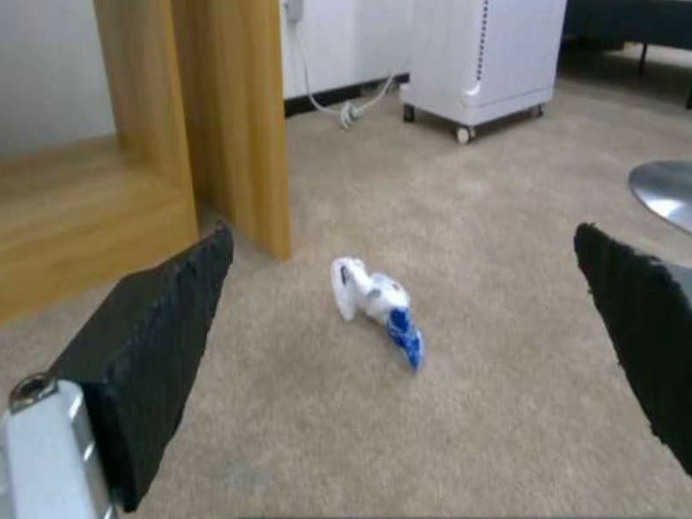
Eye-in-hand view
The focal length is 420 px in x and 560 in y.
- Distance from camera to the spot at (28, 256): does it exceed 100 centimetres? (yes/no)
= No.
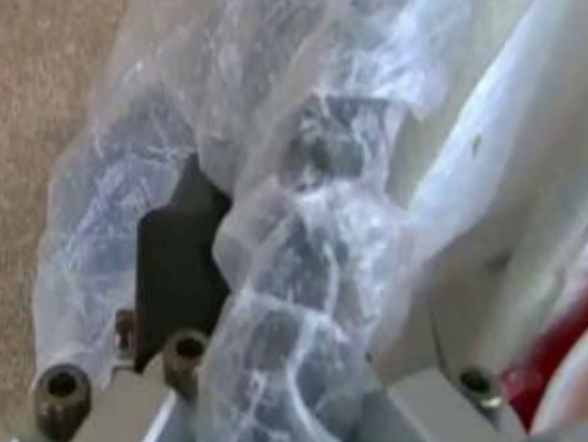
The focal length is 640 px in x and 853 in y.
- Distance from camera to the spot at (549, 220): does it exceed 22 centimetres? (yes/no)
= No.
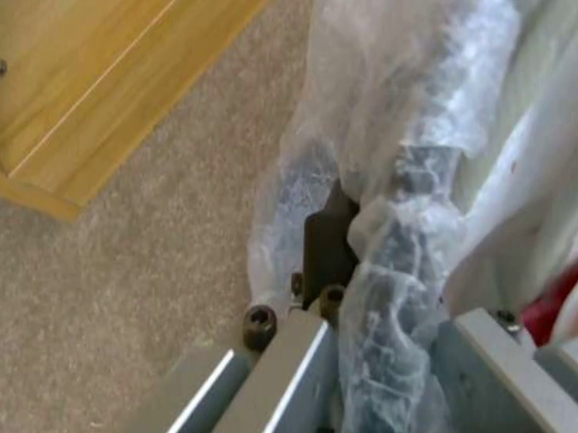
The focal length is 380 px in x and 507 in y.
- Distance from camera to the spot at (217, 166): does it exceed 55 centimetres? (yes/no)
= No.
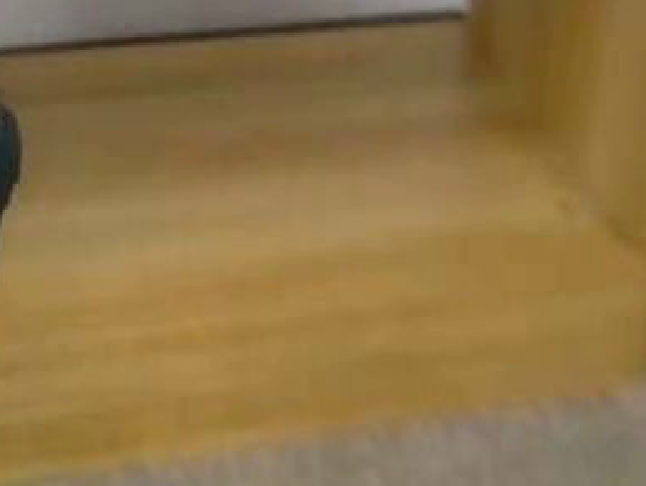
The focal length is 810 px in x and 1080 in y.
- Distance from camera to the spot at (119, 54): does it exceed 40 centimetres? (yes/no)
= Yes.
